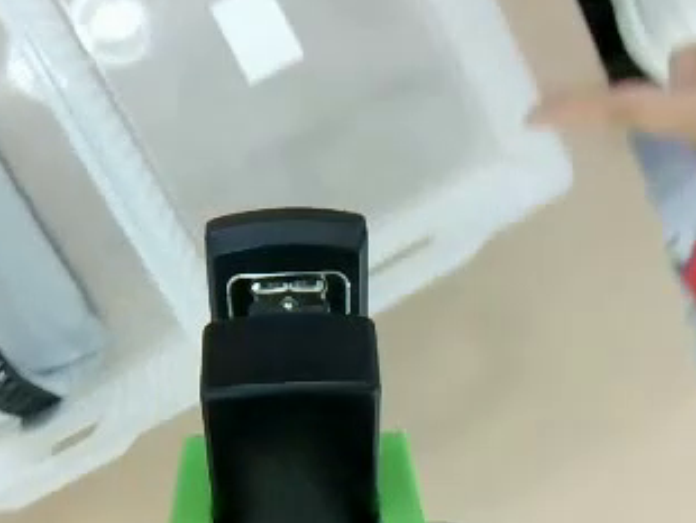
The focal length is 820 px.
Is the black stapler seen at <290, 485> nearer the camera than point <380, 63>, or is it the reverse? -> the black stapler seen at <290, 485>
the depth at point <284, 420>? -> 4 inches
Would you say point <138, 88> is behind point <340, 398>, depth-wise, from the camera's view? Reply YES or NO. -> YES
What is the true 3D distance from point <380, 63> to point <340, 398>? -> 15 inches
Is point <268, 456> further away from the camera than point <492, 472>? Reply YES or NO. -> NO
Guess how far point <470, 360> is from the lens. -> 21 inches
